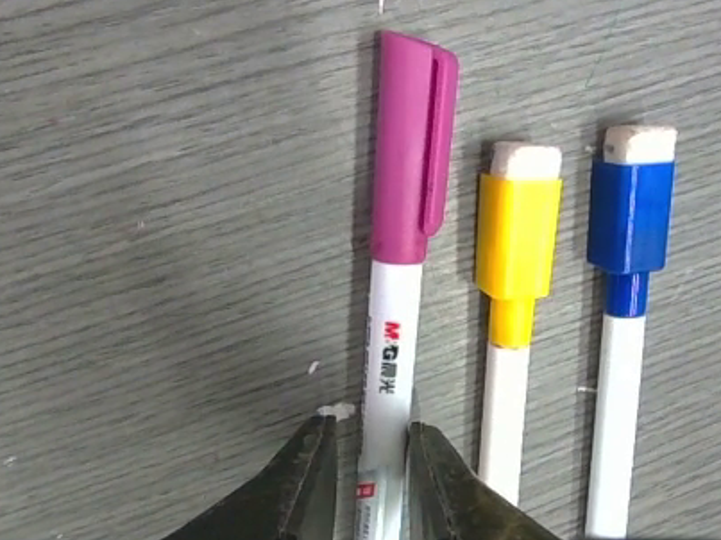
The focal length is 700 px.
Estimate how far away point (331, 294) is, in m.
0.142
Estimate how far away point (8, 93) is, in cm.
11.5
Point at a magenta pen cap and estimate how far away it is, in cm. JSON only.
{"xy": [419, 70], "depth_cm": 12.3}
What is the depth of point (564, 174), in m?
0.148
